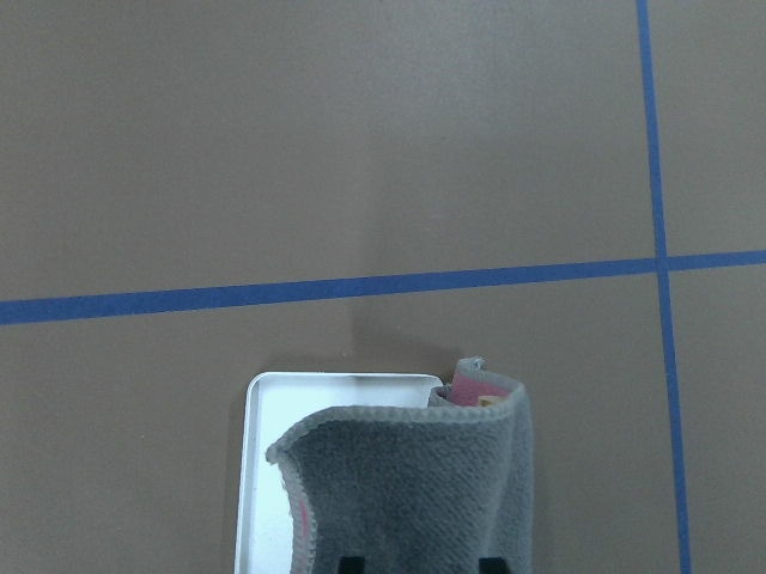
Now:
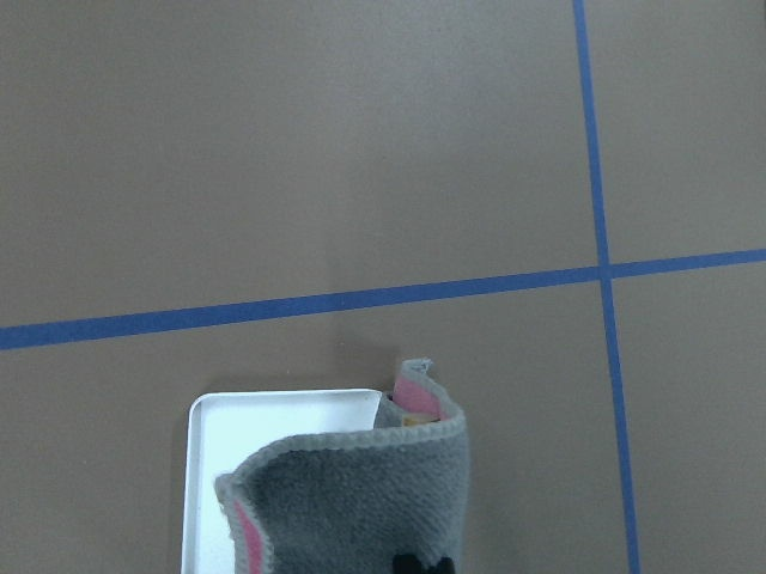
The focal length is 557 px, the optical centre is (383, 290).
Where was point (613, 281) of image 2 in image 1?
[670, 274]
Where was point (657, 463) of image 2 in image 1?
[711, 463]
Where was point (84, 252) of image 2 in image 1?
[147, 225]
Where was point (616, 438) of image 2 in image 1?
[670, 435]
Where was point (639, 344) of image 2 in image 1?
[695, 340]
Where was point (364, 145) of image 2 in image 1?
[424, 125]
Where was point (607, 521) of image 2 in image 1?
[659, 521]
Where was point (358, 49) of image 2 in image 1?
[420, 27]
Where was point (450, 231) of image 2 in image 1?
[508, 216]
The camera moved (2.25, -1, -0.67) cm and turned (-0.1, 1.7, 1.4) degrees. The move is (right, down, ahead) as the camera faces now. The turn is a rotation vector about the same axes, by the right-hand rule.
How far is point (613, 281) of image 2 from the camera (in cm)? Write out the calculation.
Match in image 1: (670, 274)
Lens distortion: small
Without the rotation = (670, 274) rotated by (0.1, -1.7, -1.4) degrees = (649, 267)
Disparity in x = 649 − 613 = 36 px
Pixels from centre = 649 − 383 = 266 px
Depth = (focal length × move right − pixels from centre × move ahead) ÷ disparity = (557 × 2.25 − 266 × (-0.67)) ÷ 36 = (1253.25 − (-178.22)) ÷ 36 = 1431.47 ÷ 36 = 39.8 cm
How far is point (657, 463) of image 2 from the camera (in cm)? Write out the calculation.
Match in image 1: (711, 463)
Lens distortion: small
Without the rotation = (711, 463) rotated by (0.1, -1.7, -1.4) degrees = (693, 451)
Disparity in x = 693 − 657 = 36 px
Pixels from centre = 693 − 383 = 310 px
Depth = (focal length × move right − pixels from centre × move ahead) ÷ disparity = (557 × 2.25 − 310 × (-0.67)) ÷ 36 = (1253.25 − (-207.7)) ÷ 36 = 1460.95 ÷ 36 = 40.6 cm
